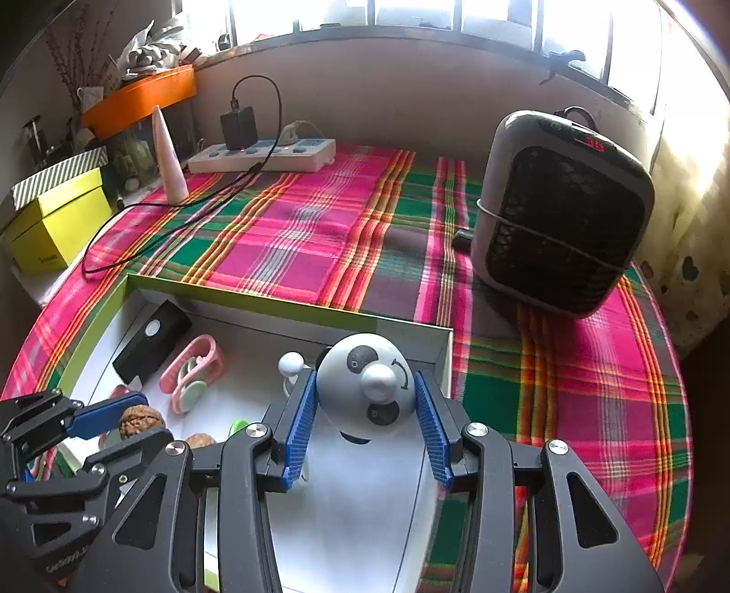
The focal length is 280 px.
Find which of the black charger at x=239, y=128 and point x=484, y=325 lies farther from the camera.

the black charger at x=239, y=128

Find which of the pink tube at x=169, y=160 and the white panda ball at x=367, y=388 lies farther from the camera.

the pink tube

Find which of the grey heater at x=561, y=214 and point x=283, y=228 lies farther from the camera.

point x=283, y=228

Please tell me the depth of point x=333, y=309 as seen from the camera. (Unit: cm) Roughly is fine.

approx. 14 centimeters

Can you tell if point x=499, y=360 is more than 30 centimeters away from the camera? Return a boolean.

false

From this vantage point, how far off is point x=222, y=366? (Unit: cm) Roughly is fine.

approx. 15 centimeters

